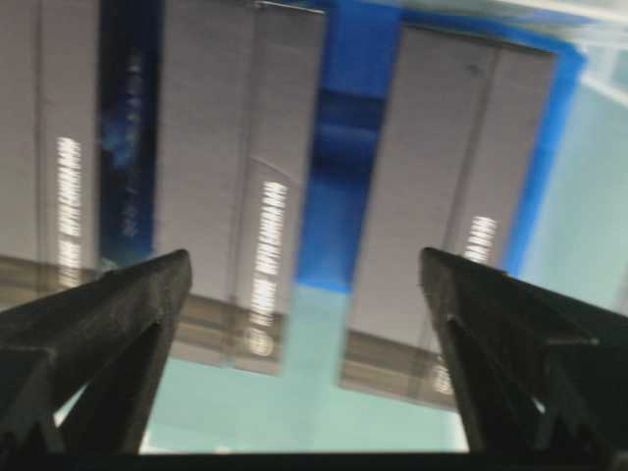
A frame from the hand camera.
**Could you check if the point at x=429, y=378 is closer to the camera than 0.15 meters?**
No

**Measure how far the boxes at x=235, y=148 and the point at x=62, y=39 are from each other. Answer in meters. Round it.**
0.07

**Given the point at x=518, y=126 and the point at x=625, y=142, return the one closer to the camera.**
point at x=518, y=126

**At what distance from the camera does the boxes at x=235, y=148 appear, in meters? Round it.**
0.23

